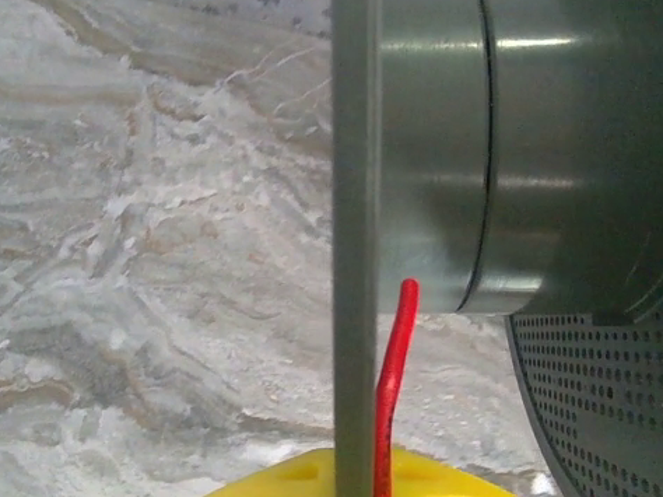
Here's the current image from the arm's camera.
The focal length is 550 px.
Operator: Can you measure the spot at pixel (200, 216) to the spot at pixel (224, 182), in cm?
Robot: Roughly 3.8 cm.
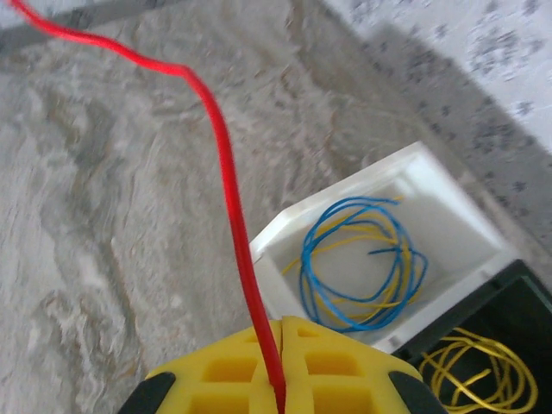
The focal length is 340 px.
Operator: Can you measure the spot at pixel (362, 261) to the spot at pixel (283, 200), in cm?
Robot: Roughly 9.9 cm.
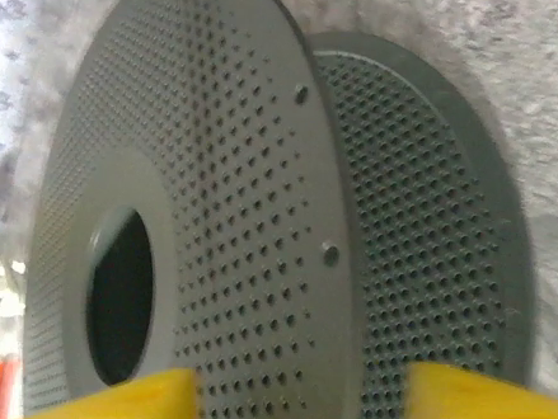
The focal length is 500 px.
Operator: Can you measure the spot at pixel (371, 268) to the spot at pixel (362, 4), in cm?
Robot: Roughly 9.3 cm.
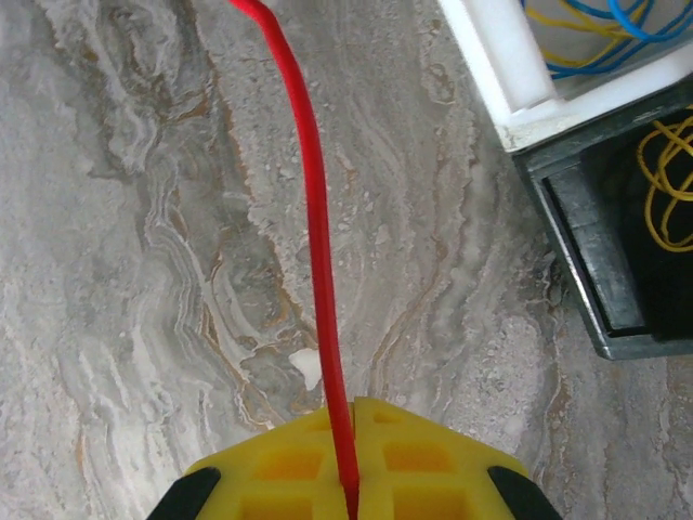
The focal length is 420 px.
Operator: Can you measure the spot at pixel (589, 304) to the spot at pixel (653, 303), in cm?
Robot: Roughly 4.1 cm.
